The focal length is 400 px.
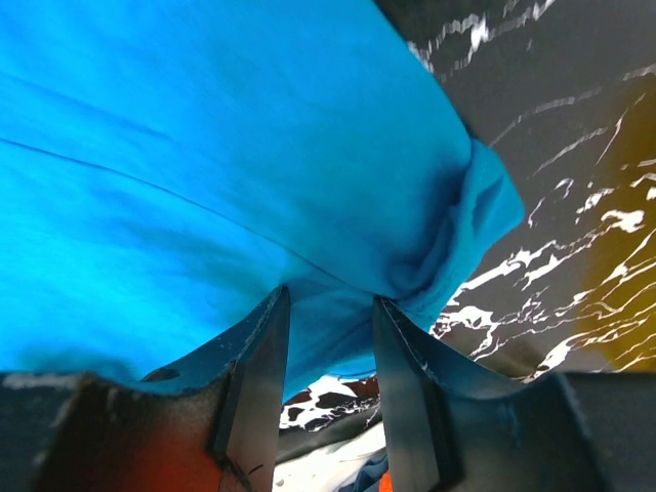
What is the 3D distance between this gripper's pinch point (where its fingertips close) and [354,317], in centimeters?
2.1

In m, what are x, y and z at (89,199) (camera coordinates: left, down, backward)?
(0.073, -0.015, -0.120)

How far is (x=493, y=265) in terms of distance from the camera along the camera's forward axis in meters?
0.176

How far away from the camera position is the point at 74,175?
4.53 inches

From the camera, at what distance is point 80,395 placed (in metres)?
0.033

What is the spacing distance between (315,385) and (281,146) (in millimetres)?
147

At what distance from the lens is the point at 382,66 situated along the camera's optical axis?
10.9cm

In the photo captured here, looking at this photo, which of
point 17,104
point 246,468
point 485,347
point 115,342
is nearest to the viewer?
point 246,468

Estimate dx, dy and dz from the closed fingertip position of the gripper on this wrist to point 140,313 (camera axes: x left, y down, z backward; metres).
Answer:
(0.071, 0.005, -0.003)

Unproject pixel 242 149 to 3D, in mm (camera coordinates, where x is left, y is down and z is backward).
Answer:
(26, -30, -117)

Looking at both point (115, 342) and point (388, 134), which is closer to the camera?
point (388, 134)

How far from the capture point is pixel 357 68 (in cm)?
10.8

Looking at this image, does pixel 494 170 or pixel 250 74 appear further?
pixel 494 170

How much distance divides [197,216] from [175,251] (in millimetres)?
17

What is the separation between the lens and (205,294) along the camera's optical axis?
151mm

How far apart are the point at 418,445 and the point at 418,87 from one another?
9.3 centimetres

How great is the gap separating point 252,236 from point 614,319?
206 mm

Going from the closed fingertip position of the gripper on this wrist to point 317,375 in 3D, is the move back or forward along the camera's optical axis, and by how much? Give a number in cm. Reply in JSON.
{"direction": "forward", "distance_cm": 3.0}

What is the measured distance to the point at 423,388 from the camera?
0.067m

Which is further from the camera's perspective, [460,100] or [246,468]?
[460,100]

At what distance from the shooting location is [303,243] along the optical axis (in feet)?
0.466

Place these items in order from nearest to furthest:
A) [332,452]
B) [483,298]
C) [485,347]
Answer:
[483,298] → [485,347] → [332,452]

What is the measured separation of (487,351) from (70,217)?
206 millimetres

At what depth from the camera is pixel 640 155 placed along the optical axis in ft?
0.480

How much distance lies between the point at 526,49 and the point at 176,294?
141 mm

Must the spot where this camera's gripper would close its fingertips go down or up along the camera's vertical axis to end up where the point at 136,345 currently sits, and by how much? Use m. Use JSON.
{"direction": "down", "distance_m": 0.020}

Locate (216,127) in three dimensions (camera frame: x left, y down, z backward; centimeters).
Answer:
(3.2, -3.4, -11.2)
